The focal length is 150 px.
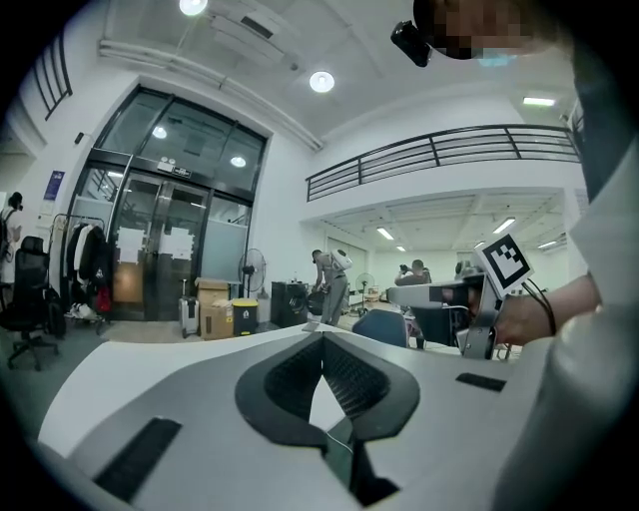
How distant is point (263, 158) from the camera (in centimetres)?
327.1

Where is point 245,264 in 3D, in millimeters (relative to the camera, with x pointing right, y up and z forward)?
(-1551, -166, 3049)

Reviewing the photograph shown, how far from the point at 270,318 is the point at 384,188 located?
333.3 centimetres

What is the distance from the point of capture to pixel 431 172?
1.830 meters

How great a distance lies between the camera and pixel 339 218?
396.4cm

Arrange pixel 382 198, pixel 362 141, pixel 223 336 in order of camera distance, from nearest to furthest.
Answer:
1. pixel 223 336
2. pixel 382 198
3. pixel 362 141

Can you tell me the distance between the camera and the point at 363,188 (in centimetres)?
265.8

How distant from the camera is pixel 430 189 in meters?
1.854

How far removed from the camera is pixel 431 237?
4.256 meters

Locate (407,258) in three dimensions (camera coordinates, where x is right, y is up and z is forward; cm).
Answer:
(368.1, -7.1, 564.0)

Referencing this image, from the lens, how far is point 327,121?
308.1 centimetres

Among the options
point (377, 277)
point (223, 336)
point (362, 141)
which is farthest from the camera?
point (377, 277)

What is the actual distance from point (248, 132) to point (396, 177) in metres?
3.693

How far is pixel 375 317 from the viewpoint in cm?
106.8

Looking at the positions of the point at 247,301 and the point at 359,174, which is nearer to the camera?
the point at 247,301

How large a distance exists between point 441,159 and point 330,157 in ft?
8.703

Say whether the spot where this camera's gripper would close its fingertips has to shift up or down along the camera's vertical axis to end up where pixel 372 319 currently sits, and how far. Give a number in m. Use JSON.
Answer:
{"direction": "down", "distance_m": 0.429}

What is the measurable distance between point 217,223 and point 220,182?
0.846m

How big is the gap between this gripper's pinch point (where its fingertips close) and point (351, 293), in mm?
5747

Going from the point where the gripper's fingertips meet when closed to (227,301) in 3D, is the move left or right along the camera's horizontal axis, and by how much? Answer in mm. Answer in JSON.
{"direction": "left", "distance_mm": 1422}

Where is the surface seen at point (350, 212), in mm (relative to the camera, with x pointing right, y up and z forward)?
(683, 931, 2995)

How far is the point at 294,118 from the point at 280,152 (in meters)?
0.998

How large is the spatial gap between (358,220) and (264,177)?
259.7 cm

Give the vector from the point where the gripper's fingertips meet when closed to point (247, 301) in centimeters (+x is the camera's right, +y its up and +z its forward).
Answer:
(-114.1, -66.6, 214.1)

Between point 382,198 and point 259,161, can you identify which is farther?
point 259,161

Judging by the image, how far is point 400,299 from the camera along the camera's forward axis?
0.188m

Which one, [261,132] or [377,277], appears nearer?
[261,132]
